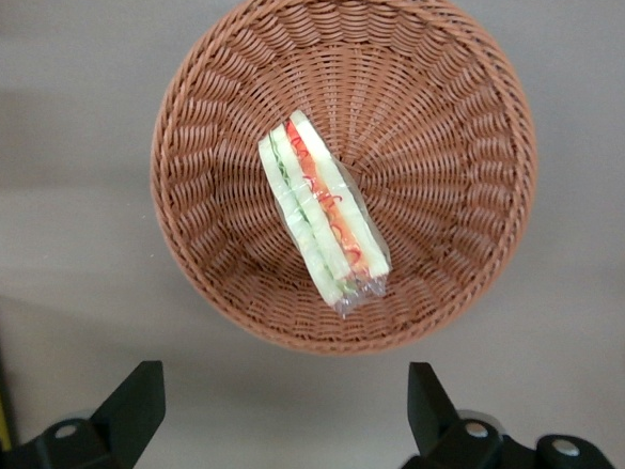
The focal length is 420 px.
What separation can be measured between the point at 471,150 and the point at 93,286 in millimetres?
375

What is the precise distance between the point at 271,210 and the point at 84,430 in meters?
0.27

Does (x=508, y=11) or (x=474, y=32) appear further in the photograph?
(x=508, y=11)

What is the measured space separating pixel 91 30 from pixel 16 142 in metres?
0.12

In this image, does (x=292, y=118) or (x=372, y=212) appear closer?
(x=292, y=118)

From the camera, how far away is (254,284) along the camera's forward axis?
37.5 centimetres

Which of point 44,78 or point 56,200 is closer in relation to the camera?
point 44,78

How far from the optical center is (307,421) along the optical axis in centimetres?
45.6

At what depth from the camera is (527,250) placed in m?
0.39

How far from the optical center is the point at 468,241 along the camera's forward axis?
34.8 centimetres

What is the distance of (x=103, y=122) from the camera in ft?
1.18

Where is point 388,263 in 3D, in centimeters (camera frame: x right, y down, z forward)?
(5.0, 1.9, 27.0)

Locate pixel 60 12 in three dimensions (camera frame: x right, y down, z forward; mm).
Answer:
(-201, -178, 334)

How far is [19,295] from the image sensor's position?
416mm

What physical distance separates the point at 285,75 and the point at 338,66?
0.04 metres

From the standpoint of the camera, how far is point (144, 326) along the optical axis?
42.3 cm

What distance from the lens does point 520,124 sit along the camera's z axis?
0.964ft

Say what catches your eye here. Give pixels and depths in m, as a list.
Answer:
- round reddish-brown basket [455,112]: 0.335 m
- sandwich [321,210]: 0.281 m
